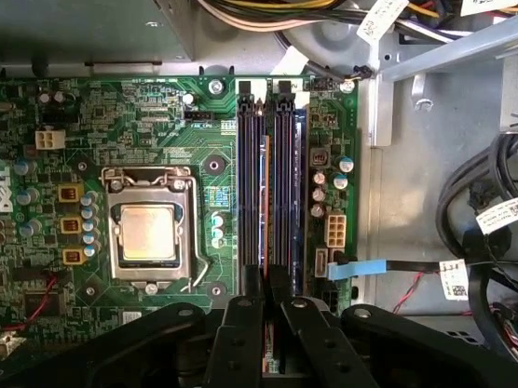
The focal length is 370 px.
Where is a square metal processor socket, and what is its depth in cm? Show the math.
Pixel: (147, 233)
Opposite edges: (148, 205), (148, 260)
Size in pixels = 260 − 205 = 55 px
Real size ≈ 3.2 cm
Distance from the camera = focal length × real size / size in pixels = 370 × 3.2 / 55 = 21.5 cm
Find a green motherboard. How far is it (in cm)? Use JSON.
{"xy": [62, 172], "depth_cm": 20.9}
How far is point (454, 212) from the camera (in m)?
0.23
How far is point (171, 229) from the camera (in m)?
0.21
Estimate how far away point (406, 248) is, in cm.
23.3
